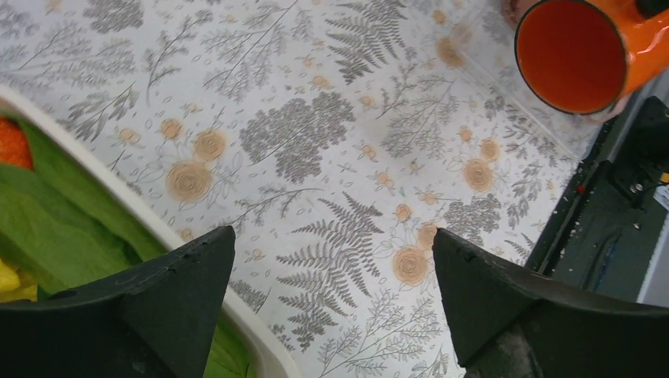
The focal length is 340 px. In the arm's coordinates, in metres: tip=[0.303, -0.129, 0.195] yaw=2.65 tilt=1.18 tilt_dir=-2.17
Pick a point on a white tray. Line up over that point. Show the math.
White tray: pixel (272, 360)
Going straight down, the gripper lands at: (281, 266)
Gap right in the picture ≈ -0.011 m
Gap up in the picture ≈ -0.071 m
Picture right, in the arm's axes = (cos(yaw), sin(yaw)) = (cos(2.65), sin(2.65)) = (-0.882, 0.472)
Picture up, in the arm's axes = (-sin(yaw), cos(yaw)) = (-0.472, -0.882)
Move = gap right × picture right + gap up × picture up = -0.011 × (-0.882, 0.472) + (-0.071) × (-0.472, -0.882) = (0.043, 0.057) m
New position = tip + move = (0.303, -0.129) + (0.043, 0.057) = (0.346, -0.072) m
Length of the move = √(0.043² + 0.057²) = 0.071 m
Lined up to begin with (within 0.02 m)? 0.071 ≥ 0.02, so no
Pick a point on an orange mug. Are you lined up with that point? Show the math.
Orange mug: pixel (591, 43)
Going straight down, the gripper lands at: (281, 266)
Gap right in the picture ≈ 0.176 m
Gap up in the picture ≈ 0.136 m
Picture right, in the arm's axes = (cos(yaw), sin(yaw)) = (cos(2.65), sin(2.65)) = (-0.882, 0.472)
Picture up, in the arm's axes = (-sin(yaw), cos(yaw)) = (-0.472, -0.882)
Move = gap right × picture right + gap up × picture up = 0.176 × (-0.882, 0.472) + 0.136 × (-0.472, -0.882) = (-0.219, -0.037) m
New position = tip + move = (0.303, -0.129) + (-0.219, -0.037) = (0.084, -0.166) m
Length of the move = √((-0.219)² + (-0.037)²) = 0.222 m
Lined up (within 0.02 m)? 0.222 ≥ 0.02, so no
